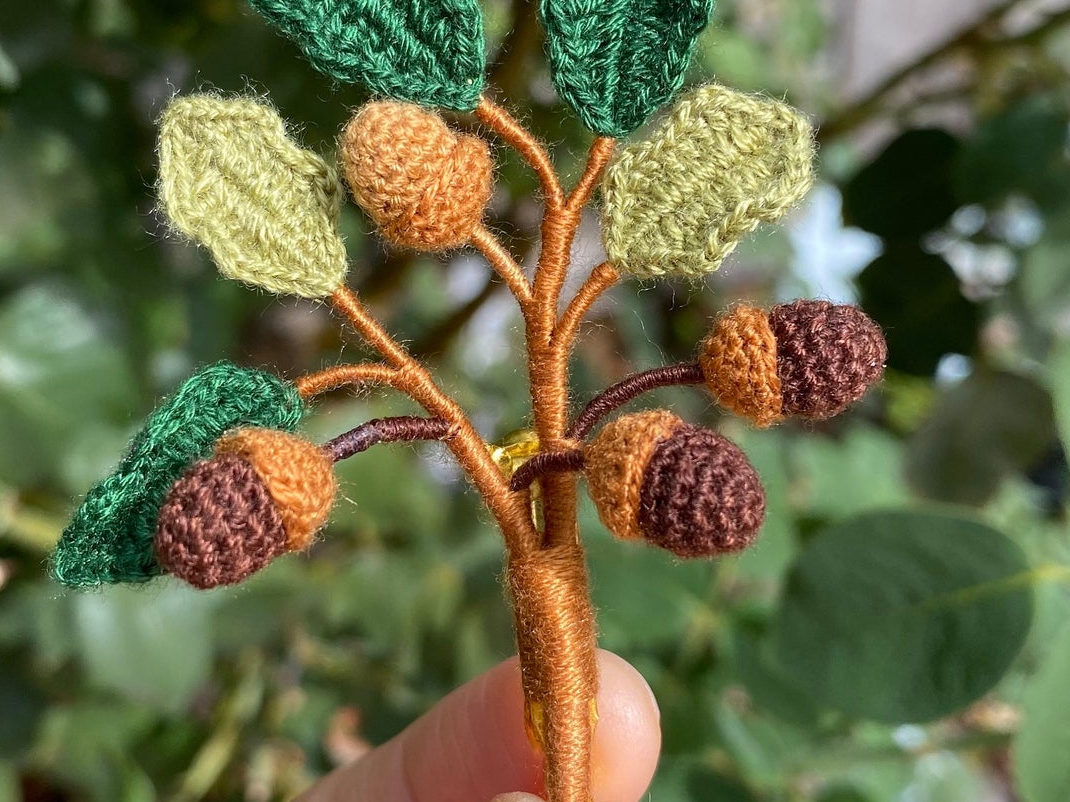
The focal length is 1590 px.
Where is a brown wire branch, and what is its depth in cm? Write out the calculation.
Pixel: (447, 414)
Edges: (341, 287), (531, 541)
Size in the image = sqrt((531 - 341)^2 + (541 - 287)^2) = 317 px
True size: about 2.9 cm
Depth = focal length * true size / size in the image = 1590 * 2.9 / 317 = 14.5 cm
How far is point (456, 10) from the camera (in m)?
0.145
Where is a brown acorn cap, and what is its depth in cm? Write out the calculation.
Pixel: (416, 174)
Edges: (352, 116), (473, 229)
Size in the image = sqrt((473 - 352)^2 + (229 - 116)^2) = 166 px
True size: about 1.5 cm
Depth = focal length * true size / size in the image = 1590 * 1.5 / 166 = 14.4 cm
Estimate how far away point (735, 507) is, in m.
0.128
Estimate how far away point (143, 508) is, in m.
0.137
